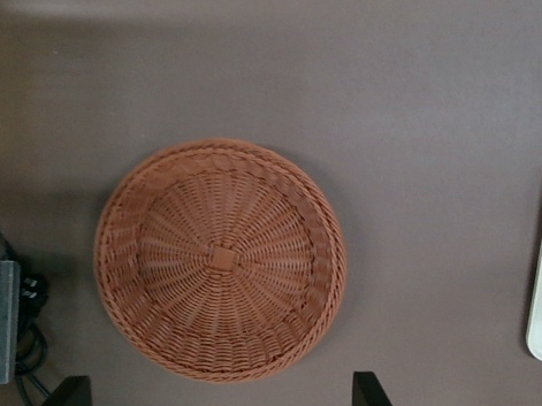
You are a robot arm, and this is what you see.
the surface at column 256, row 303 camera distance (cm)	57
the surface at column 210, row 305 camera range (cm)	57
the surface at column 466, row 260 depth from viewpoint (cm)	56
the surface at column 375, row 100 to the surface at column 425, row 244 dist (cm)	19
depth reading for the surface at column 375, row 100 (cm)	53
the surface at column 425, row 244 distance from lens (cm)	56
the surface at column 256, row 303 → the surface at column 210, row 305 length (cm)	6
real distance the surface at column 466, row 260 to the surface at column 520, row 349 (cm)	15
